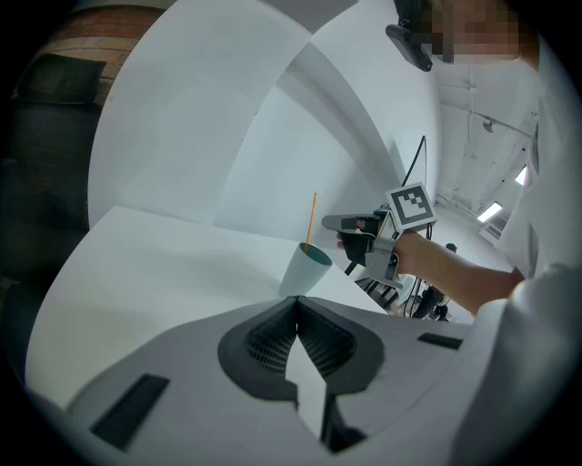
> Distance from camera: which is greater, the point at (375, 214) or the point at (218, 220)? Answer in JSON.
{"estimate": "point at (218, 220)"}
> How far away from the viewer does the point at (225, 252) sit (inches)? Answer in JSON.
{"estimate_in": 12.9}
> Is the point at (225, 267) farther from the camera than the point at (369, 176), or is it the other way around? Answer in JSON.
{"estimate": "point at (369, 176)"}
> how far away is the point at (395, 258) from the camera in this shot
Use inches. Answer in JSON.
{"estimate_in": 7.3}
